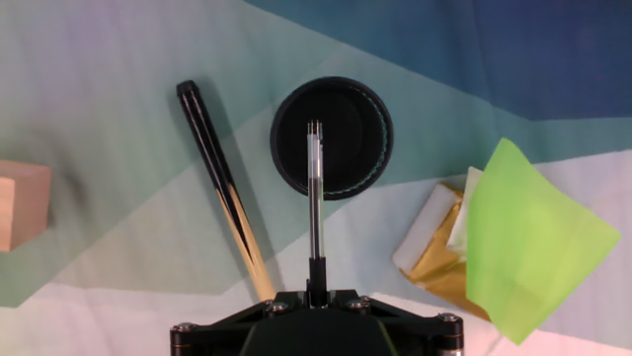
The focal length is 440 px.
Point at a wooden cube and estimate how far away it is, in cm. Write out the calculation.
Position in the image: (25, 178)
Opposite edges: (25, 163), (25, 241)
Size in pixels = 241 - 163 = 78 px
Physical size: about 6.6 cm
Distance = focal length * physical size / size in pixels = 440 * 6.6 / 78 = 37.2 cm
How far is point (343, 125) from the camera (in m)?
0.414
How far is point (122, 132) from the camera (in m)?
0.398
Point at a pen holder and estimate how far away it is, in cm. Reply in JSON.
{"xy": [334, 100], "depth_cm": 40.9}
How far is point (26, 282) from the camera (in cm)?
41.4
